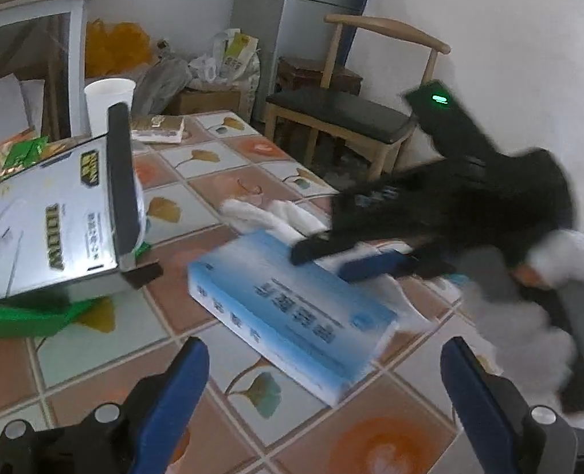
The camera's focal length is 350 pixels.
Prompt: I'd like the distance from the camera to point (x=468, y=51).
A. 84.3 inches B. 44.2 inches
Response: B.

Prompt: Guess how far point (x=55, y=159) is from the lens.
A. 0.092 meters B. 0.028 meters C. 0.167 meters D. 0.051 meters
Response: C.

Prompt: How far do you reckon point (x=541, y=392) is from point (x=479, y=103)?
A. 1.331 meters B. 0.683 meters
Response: A.

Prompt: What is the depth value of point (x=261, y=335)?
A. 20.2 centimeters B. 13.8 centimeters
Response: A.

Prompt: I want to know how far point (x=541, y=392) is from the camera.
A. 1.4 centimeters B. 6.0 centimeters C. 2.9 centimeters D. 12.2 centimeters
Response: D.

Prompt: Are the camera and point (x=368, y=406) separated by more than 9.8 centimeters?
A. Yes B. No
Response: A.

